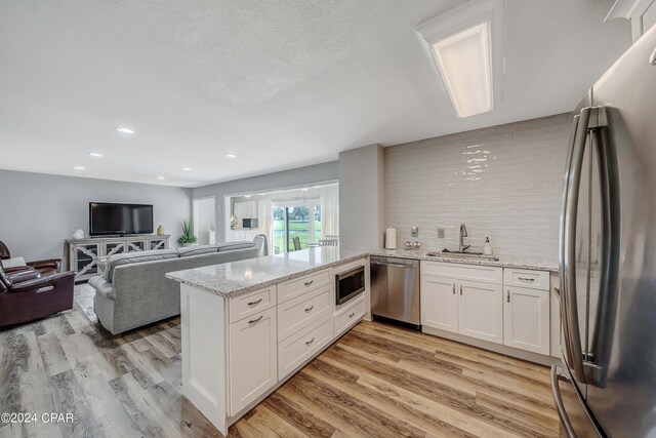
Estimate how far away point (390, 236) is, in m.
3.371
